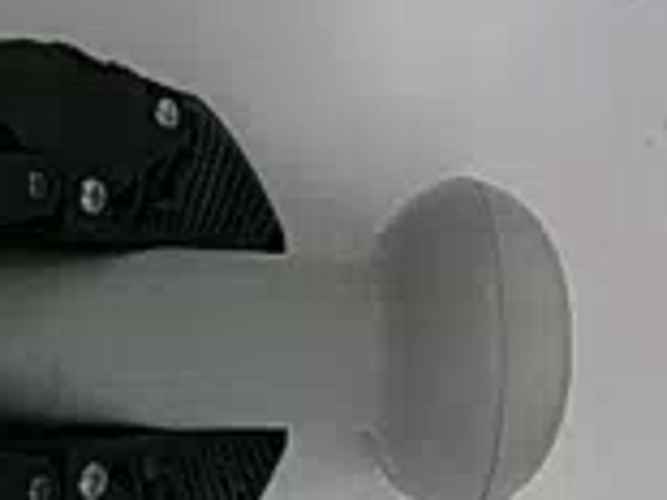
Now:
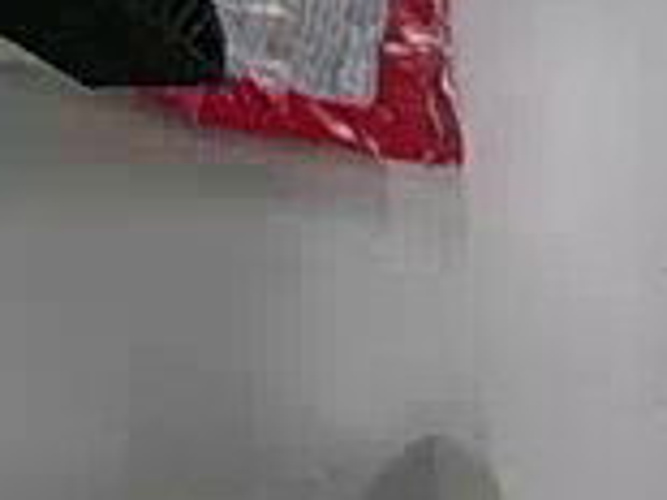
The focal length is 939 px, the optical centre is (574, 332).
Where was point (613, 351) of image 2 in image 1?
[581, 107]
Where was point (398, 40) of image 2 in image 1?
out of view
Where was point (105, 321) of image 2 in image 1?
out of view
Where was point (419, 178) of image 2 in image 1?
out of view
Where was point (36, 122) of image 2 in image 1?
out of view
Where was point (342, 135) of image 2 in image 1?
out of view
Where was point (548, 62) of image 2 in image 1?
out of view
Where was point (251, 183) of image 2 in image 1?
out of view
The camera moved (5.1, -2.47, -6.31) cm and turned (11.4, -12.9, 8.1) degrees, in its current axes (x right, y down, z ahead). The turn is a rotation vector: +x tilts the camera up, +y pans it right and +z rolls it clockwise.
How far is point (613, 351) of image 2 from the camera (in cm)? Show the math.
Match in image 1: (581, 107)
Lens distortion: small
Corrected for the turn = (581, 107) rotated by (-11.4, 12.9, -8.1) degrees = (774, 281)
Disparity in x = 774 - 613 = 161 px
Pixels from centre = 774 - 574 = 200 px
Depth = (focal length × move right - pixels from centre × move ahead) / disparity = (939 × 5.1 - 200 × (-6.31)) / 161 = (4788.9 - (-1262)) / 161 = 6050.9 / 161 = 37.6 cm
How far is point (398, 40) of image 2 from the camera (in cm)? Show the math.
Match in image 1: out of view, so can't triangulate
Depth ≈ 32.7 cm
